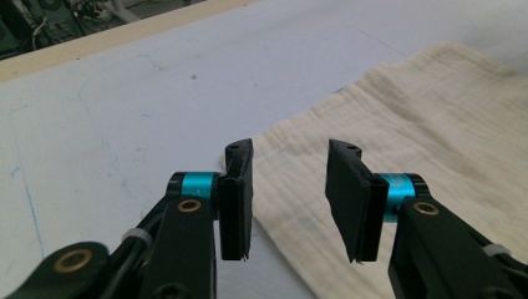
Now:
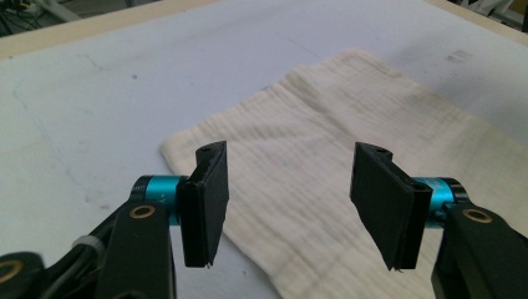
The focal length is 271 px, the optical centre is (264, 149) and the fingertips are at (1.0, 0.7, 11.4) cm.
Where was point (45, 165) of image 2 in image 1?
[102, 174]
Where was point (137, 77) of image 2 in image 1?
[196, 78]
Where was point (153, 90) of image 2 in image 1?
[213, 92]
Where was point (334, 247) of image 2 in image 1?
out of view
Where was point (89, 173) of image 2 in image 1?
[144, 185]
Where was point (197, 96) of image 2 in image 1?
[261, 100]
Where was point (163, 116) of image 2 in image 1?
[224, 122]
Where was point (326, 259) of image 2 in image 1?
out of view
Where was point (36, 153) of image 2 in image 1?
[95, 161]
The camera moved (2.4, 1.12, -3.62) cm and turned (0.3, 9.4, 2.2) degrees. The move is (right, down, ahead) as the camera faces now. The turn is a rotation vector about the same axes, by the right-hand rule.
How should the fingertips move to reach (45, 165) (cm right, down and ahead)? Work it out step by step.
Same point in image 1: (102, 174)
Lens distortion: small
With the camera's turn undone = (102, 174) rotated by (-0.3, -9.4, -2.2) degrees = (36, 187)
Parallax in y = 187 - 165 = 22 px
Pixels from centre = 187 - 149 = 38 px
Depth = (focal length * move down - pixels from centre * move ahead) / parallax = (271 * 1.12 - 38 * (-3.62)) / 22 = (303.52 - (-137.56)) / 22 = 441.08 / 22 = 20.0 cm
Right of the camera: about -16.3 cm
Down from the camera: about 1.2 cm
Offset = (right, down, depth) - fingertips = (-16.3, 1.2, 20.0) - (1.0, 0.7, 11.4) = (-17.3, 0.5, 8.6) cm
Between the fingers? no
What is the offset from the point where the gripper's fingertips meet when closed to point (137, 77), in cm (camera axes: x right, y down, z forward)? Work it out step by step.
Same point in image 1: (196, 78)
Lens distortion: small
With the camera's turn undone = (196, 78) rotated by (-0.3, -9.4, -2.2) degrees = (144, 79)
Parallax in x = 144 - 137 = 7 px, too small to triangulate
Estimated depth: about 27.4 cm
Right of the camera = (x - centre x) * depth / focal length = (137 - 264) * 27.4 / 271 = -12.8 cm
Down from the camera = (y - centre y) * depth / focal length = (77 - 149) * 27.4 / 271 = -7.3 cm
Offset = (right, down, depth) - fingertips = (-12.8, -7.3, 27.4) - (1.0, 0.7, 11.4) = (-13.8, -8.0, 16.0) cm
Between the fingers? no
